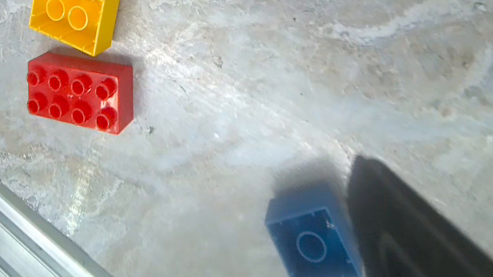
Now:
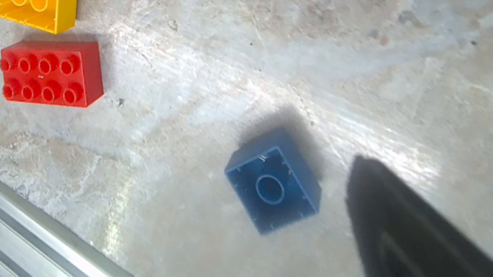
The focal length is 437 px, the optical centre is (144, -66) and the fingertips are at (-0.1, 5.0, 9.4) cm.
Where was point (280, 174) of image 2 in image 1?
[324, 233]
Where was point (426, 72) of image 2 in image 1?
[486, 150]
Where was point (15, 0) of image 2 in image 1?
[51, 14]
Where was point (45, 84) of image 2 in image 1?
[74, 104]
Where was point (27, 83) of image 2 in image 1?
[55, 100]
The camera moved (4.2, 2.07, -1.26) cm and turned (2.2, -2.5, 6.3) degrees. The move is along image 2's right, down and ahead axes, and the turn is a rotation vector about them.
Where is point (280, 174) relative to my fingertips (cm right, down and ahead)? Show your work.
In image 1: (324, 233)
Lens distortion: small
Without the rotation = (324, 233) rotated by (-2.2, 2.5, -6.3) degrees = (387, 241)
Disparity in x = 387 - 280 = 107 px
Pixels from centre = 387 - 144 = 243 px
Depth = (focal length × move right - pixels from centre × move ahead) / disparity = (437 × 4.2 - 243 × (-1.26)) / 107 = (1835.4 - (-306.18)) / 107 = 2141.58 / 107 = 20.0 cm
Right of the camera ≈ 6.3 cm
Down from the camera ≈ 10.3 cm
Offset = (right, down, depth) - fingertips = (6.3, 10.3, 20.0) - (-0.1, 5.0, 9.4) = (6.4, 5.3, 10.6) cm
Between the fingers? no
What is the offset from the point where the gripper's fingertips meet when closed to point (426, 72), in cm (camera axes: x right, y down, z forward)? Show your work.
In image 1: (486, 150)
Lens distortion: small
Without the rotation = (486, 150) rotated by (-2.2, 2.5, -6.3) degrees = (549, 137)
Disparity in x = 549 - 426 = 123 px
Pixels from centre = 549 - 144 = 405 px
Depth = (focal length × move right - pixels from centre × move ahead) / disparity = (437 × 4.2 - 405 × (-1.26)) / 123 = (1835.4 - (-510.3)) / 123 = 2345.7 / 123 = 19.1 cm
Right of the camera ≈ 12.4 cm
Down from the camera ≈ 5.7 cm
Offset = (right, down, depth) - fingertips = (12.4, 5.7, 19.1) - (-0.1, 5.0, 9.4) = (12.5, 0.7, 9.7) cm
Between the fingers? no
